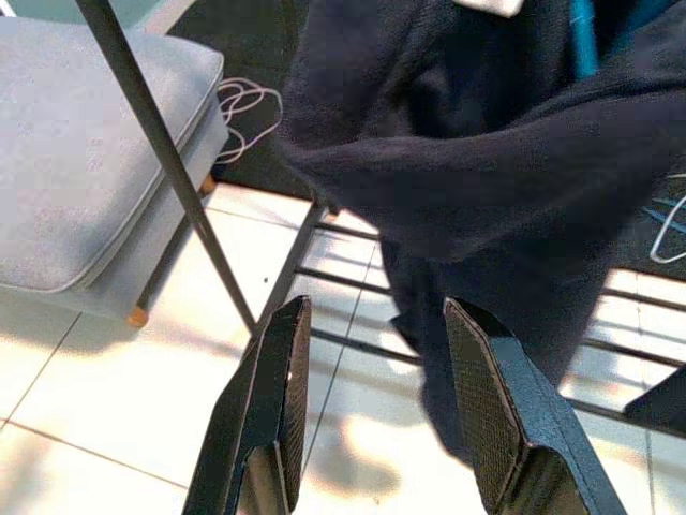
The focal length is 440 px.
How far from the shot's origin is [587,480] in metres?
0.062

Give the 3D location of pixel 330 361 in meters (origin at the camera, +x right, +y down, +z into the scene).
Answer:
(-0.023, 0.216, 0.849)

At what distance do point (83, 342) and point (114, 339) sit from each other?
0.066m

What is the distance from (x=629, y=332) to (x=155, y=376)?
944mm

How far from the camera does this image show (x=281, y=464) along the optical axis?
7.0 centimetres

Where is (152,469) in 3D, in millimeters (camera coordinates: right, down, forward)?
(-338, 389, 764)

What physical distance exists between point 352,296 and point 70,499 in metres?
0.622

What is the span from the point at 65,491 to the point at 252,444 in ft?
3.030

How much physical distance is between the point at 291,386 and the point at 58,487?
36.48 inches

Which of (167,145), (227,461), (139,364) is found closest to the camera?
(227,461)

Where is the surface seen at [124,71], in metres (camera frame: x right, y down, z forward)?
(-0.158, -0.130, 0.313)

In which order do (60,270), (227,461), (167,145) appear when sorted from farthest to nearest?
(60,270)
(167,145)
(227,461)

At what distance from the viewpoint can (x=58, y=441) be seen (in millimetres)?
800

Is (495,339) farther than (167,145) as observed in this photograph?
No

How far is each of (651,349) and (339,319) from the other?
61.2 cm

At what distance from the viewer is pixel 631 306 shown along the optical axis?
2.888 ft

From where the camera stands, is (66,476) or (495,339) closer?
(495,339)

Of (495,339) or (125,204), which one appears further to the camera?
(125,204)

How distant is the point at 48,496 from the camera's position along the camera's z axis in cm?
75.4

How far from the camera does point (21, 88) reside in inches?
29.90

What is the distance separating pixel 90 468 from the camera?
0.773m

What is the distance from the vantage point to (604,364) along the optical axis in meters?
0.815

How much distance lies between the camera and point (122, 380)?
0.848 m
